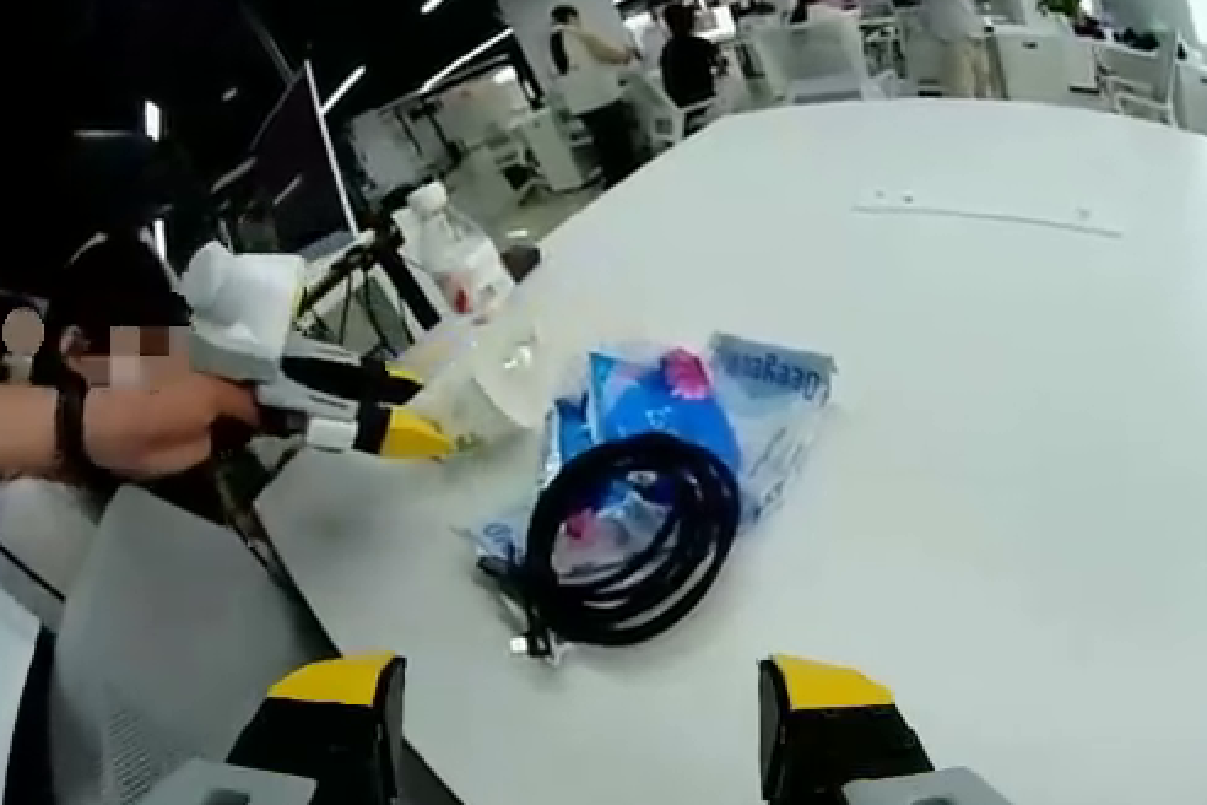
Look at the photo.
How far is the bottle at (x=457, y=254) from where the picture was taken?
40.0 cm

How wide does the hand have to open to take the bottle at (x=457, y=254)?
5.7 cm

